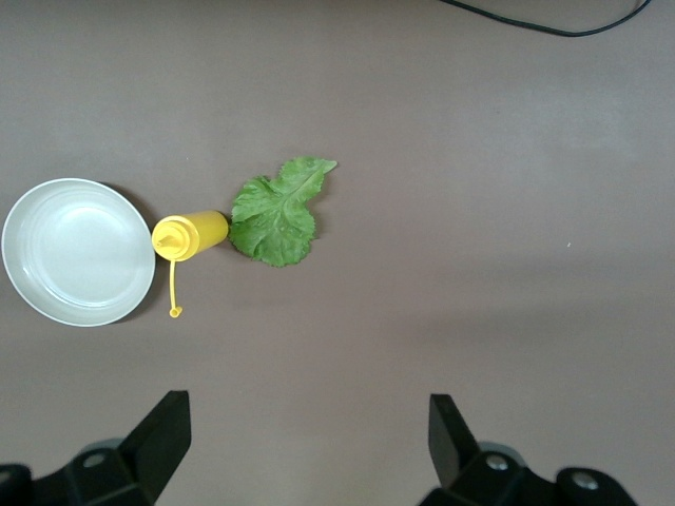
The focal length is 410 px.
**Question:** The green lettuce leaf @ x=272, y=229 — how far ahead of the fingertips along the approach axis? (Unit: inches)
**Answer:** about 15 inches

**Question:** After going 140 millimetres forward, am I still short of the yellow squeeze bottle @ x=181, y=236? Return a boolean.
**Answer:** true

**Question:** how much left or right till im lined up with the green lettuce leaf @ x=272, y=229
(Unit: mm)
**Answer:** 75 millimetres left

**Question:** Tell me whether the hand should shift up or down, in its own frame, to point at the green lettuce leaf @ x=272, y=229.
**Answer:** up

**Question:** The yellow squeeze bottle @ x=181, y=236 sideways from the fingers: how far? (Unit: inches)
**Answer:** 6 inches left

